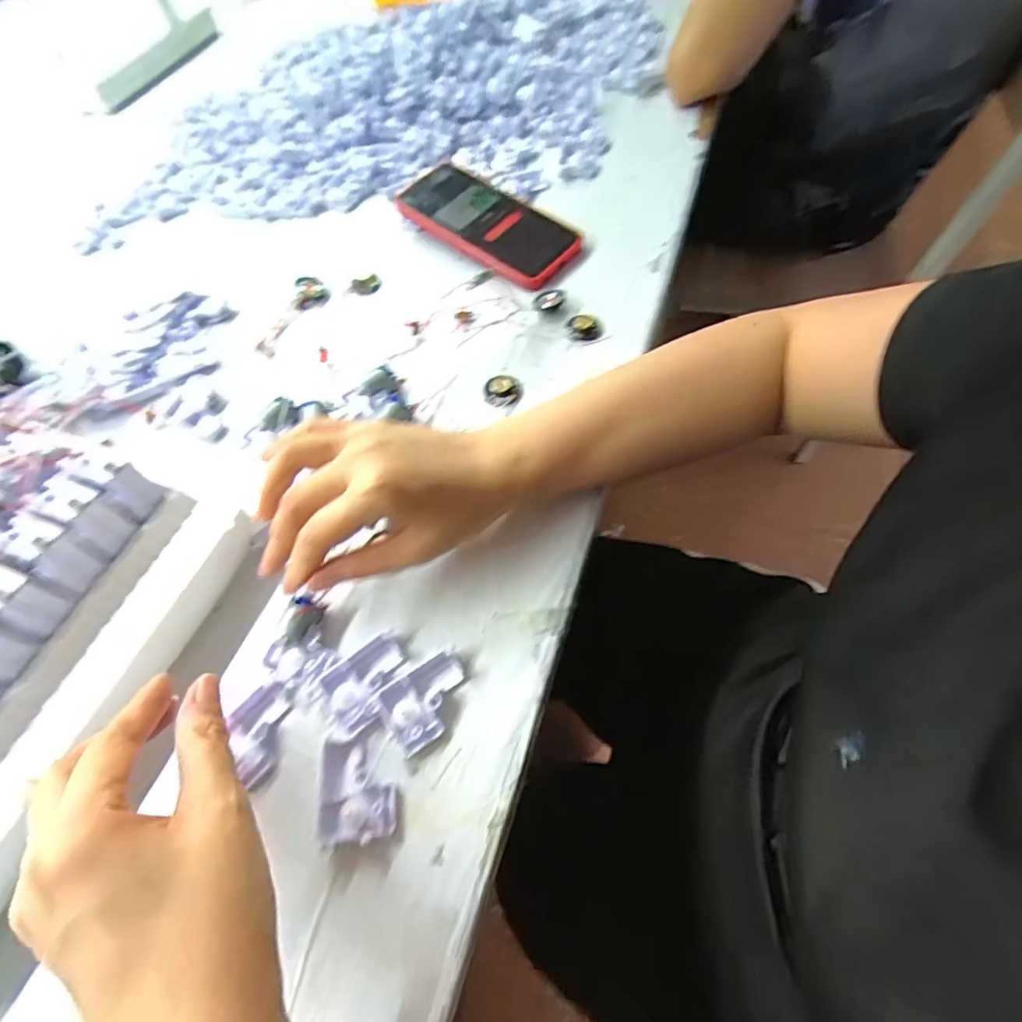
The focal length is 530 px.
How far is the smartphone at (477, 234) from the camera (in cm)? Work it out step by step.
Edges: (410, 184), (566, 269)
Actual size across the line of sight ~ 15.0 cm
Size in pixels = sqrt((566 - 410)**2 + (269 - 184)**2) = 178 px
Distance from the camera = focal length * actual size / size in pixels = 530 * 15.0 / 178 = 44.7 cm
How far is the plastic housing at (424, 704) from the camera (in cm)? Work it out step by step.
Edges: (384, 725), (465, 665)
Actual size across the line of sight ~ 5.4 cm
Size in pixels = sqrt((465 - 384)**2 + (725 - 665)**2) = 101 px
Distance from the camera = focal length * actual size / size in pixels = 530 * 5.4 / 101 = 28.3 cm
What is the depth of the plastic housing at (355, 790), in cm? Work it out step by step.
Edges: (364, 731), (364, 846)
Actual size across the line of sight ~ 5.7 cm
Size in pixels = 846 - 731 = 115 px
Distance from the camera = focal length * actual size / size in pixels = 530 * 5.7 / 115 = 26.3 cm
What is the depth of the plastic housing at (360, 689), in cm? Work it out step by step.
Edges: (325, 709), (407, 658)
Actual size across the line of sight ~ 5.2 cm
Size in pixels = sqrt((407 - 325)**2 + (709 - 658)**2) = 97 px
Distance from the camera = focal length * actual size / size in pixels = 530 * 5.2 / 97 = 28.4 cm
